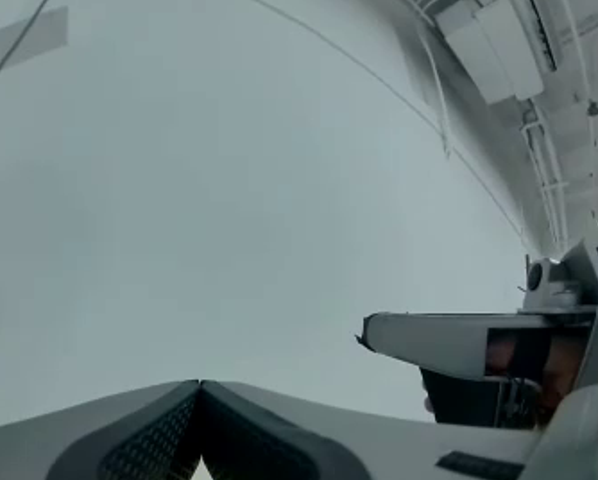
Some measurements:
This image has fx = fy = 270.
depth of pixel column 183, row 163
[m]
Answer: About 0.473 m.
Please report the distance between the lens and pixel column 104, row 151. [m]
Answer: Close to 0.374 m.
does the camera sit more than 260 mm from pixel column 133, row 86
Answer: Yes
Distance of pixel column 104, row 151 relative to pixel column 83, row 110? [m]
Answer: 0.096 m or so.
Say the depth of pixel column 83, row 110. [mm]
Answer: Estimated at 352 mm.
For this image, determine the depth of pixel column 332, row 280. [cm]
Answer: The camera is 68.8 cm from pixel column 332, row 280.
